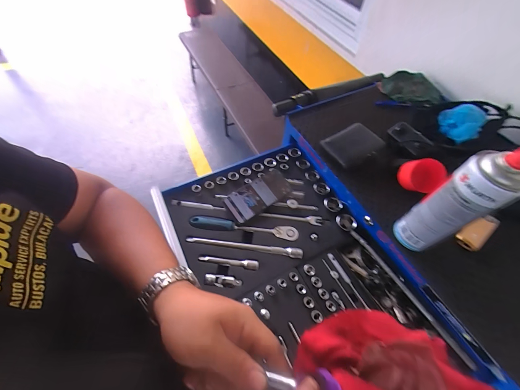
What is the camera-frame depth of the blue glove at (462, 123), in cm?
56.0
